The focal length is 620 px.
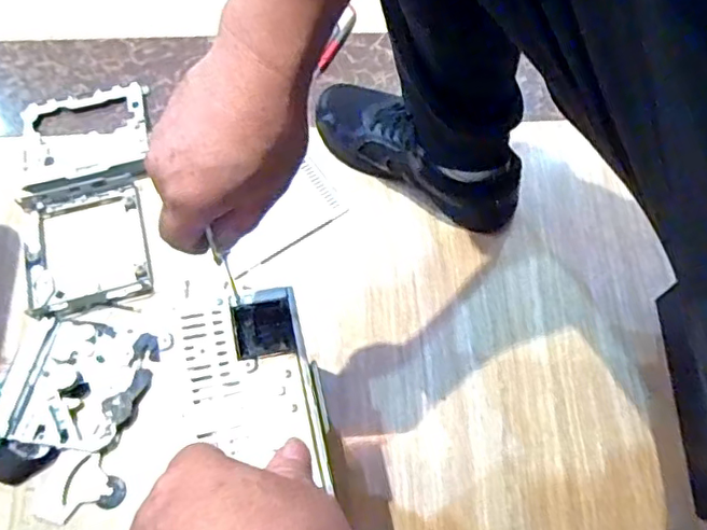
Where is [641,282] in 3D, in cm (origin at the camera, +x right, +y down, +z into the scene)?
(32.4, 2.0, 67.4)

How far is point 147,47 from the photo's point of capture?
0.829 meters

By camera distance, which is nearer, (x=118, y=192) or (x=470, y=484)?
(x=470, y=484)

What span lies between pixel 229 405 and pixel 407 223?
0.345 m

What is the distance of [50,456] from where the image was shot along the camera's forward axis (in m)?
0.624

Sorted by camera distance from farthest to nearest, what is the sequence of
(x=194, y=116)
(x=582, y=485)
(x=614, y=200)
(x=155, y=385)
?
(x=614, y=200)
(x=155, y=385)
(x=582, y=485)
(x=194, y=116)

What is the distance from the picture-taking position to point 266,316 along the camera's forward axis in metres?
0.478

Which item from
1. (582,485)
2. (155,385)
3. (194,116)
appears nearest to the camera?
(194,116)

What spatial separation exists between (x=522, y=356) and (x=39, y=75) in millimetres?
693

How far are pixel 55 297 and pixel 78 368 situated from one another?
3.69 inches

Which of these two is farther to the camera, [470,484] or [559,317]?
[559,317]

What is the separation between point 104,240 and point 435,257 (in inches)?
14.82

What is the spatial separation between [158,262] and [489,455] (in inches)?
16.37

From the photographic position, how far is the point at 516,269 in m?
0.693

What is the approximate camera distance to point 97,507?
61.1 cm

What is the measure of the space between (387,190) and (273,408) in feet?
1.175

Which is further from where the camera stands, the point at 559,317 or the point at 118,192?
the point at 118,192

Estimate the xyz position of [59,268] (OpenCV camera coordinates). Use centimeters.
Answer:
(-32.4, 0.4, 71.2)

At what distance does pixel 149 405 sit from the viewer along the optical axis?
0.648 metres

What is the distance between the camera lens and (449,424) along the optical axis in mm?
625

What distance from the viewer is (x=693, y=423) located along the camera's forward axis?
61.2 cm

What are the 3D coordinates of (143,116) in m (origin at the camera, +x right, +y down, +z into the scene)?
(-0.254, -0.180, 0.775)

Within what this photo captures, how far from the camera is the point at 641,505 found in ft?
1.911
